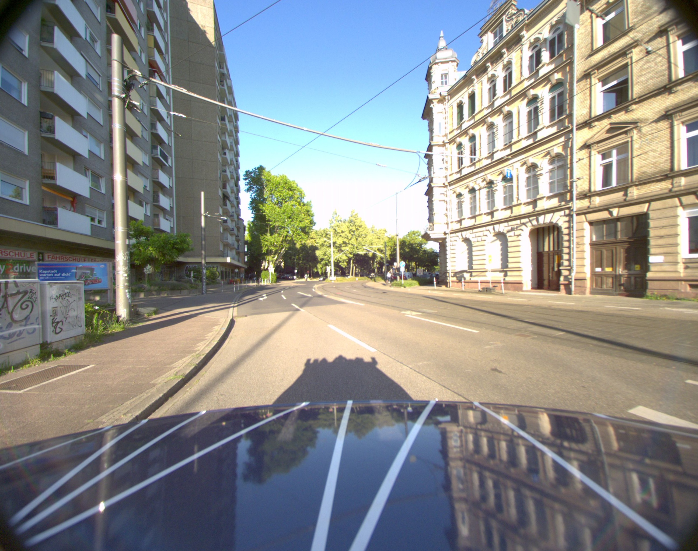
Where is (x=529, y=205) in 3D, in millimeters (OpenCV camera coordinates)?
(11455, -4640, 15669)

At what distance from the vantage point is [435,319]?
840 cm

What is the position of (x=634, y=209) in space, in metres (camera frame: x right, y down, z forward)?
(13.12, -3.17, 11.33)

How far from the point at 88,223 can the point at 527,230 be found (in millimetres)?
29677

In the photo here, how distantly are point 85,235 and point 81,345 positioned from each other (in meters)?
17.7

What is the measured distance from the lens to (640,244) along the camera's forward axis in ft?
37.3

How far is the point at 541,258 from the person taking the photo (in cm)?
1609

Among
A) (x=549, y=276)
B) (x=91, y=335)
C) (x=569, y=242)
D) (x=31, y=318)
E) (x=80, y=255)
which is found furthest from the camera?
(x=80, y=255)

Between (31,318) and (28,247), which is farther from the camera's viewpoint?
(28,247)

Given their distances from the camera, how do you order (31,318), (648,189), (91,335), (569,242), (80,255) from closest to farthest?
(31,318) < (91,335) < (648,189) < (569,242) < (80,255)

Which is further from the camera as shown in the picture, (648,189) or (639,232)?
(639,232)

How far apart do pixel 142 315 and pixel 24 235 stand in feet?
29.7

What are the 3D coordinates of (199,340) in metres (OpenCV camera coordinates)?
(-3.85, 1.59, 6.28)

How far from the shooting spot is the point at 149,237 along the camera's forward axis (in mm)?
18726

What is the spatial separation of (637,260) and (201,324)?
18939 mm

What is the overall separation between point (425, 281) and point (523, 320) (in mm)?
24835

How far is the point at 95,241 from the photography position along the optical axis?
1665 centimetres

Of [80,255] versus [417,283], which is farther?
[417,283]

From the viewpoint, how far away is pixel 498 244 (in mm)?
17707

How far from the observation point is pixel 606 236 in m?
13.6

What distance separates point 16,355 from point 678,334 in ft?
44.0

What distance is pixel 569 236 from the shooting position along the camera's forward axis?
44.7 feet

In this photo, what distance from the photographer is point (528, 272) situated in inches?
631
